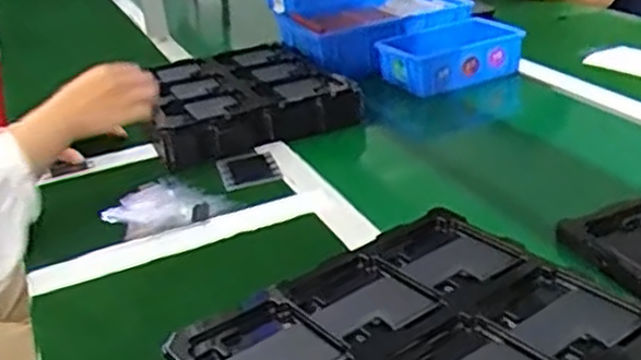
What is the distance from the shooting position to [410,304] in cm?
67.1

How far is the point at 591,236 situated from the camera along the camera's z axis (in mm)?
720

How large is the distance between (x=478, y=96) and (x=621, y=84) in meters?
0.218

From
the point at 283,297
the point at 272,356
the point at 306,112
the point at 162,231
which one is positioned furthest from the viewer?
the point at 306,112

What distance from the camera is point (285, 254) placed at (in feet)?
2.581

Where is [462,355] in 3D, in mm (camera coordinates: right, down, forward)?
(110, 136, 595)

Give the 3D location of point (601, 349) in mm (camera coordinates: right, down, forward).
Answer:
(216, 131, 592)

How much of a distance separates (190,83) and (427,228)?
1.630 ft

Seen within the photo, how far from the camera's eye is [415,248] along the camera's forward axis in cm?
74.0

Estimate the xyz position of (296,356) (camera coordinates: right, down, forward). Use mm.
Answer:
(-19, 140, 610)

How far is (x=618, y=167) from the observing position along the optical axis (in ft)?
5.668

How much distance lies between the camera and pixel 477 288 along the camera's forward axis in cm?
66.1

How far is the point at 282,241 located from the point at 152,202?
0.576ft

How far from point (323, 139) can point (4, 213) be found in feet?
1.366

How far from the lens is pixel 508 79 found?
1.178m

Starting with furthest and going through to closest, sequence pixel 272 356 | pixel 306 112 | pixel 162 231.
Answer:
1. pixel 306 112
2. pixel 162 231
3. pixel 272 356

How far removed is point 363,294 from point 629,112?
2.010 feet

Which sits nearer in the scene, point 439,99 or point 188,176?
point 188,176

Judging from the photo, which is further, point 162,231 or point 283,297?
point 162,231

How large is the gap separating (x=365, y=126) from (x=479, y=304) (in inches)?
18.31

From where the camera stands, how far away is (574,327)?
610 mm

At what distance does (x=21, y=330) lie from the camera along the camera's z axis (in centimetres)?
101.7

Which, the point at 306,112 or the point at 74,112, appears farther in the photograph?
the point at 306,112
